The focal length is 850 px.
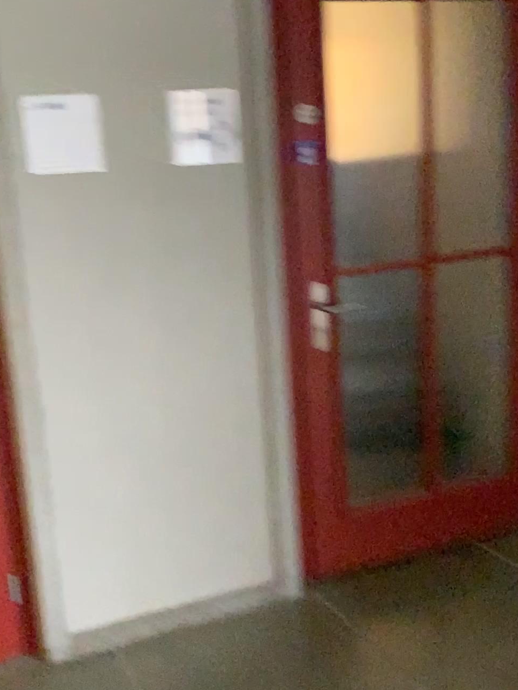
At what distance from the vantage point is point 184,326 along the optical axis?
2.69m

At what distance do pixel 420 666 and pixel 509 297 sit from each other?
142 centimetres

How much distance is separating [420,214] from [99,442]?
167 cm

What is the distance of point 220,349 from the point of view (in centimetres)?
275

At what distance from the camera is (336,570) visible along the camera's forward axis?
310 centimetres

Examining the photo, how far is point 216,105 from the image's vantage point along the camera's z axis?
261cm

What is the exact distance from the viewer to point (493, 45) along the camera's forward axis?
3297 millimetres

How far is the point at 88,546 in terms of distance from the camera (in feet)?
8.77

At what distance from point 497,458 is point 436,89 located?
1.50 m

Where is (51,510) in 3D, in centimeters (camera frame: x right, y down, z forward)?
(-64, 51, 259)

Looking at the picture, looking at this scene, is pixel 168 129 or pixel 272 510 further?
pixel 272 510

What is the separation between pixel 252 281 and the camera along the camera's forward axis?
2.75 metres

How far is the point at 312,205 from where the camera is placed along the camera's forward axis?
2.86 metres

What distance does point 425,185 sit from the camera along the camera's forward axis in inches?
138

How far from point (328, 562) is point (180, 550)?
0.60m

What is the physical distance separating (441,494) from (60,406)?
1.54 metres

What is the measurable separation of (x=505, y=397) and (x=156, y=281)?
4.87 ft

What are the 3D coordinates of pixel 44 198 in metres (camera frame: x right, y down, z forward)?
(-0.62, -0.43, 2.44)

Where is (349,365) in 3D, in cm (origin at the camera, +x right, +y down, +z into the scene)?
(32, 8, 310)
